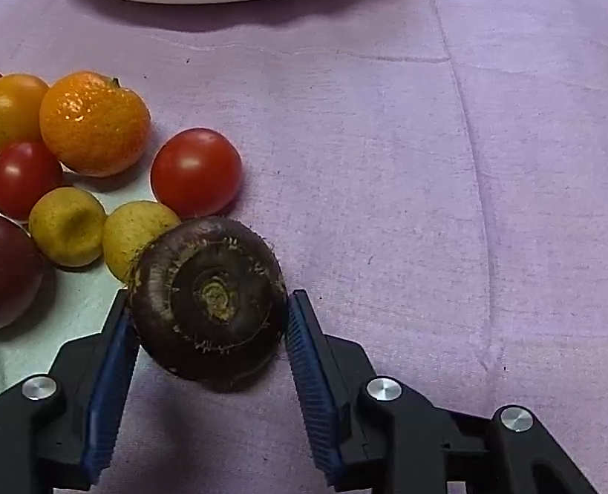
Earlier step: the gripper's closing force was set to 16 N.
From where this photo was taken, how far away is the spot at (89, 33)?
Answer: ~0.211 m.
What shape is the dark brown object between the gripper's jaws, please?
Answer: Round, slightly flattened
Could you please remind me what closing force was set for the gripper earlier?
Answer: 16 N
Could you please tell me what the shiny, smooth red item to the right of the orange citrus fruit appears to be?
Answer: A tomato
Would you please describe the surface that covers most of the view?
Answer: It is a light purple cloth with a few creases in it.
